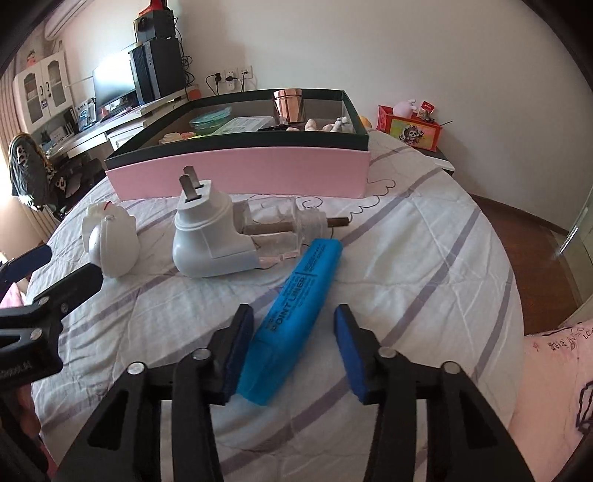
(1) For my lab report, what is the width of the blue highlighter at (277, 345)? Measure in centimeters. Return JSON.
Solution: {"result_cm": 2.3}
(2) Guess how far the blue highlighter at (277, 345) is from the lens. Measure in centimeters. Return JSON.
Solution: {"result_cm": 9.8}
